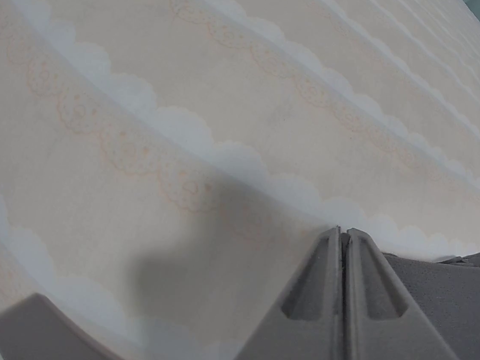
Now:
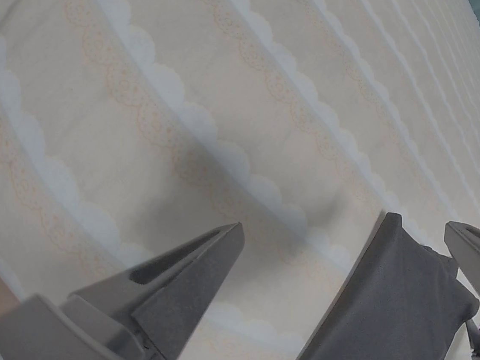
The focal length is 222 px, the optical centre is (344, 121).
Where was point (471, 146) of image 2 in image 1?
[471, 87]
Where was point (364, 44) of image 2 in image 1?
out of view
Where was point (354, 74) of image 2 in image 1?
[200, 18]
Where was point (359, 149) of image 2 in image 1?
[224, 138]
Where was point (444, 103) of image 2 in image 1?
[410, 38]
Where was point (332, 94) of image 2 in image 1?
[147, 57]
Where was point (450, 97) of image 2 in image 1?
[417, 31]
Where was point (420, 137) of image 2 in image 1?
[378, 88]
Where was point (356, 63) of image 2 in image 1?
[205, 4]
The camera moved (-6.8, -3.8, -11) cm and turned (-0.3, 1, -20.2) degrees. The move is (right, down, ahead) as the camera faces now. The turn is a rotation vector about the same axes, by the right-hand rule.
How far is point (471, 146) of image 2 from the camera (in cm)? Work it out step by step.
Match in image 1: (471, 87)
Lens distortion: too large to triangulate
Depth ≈ 44.4 cm
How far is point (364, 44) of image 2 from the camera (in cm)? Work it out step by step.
Match in image 1: out of view, so can't triangulate
Depth ≈ 23.4 cm
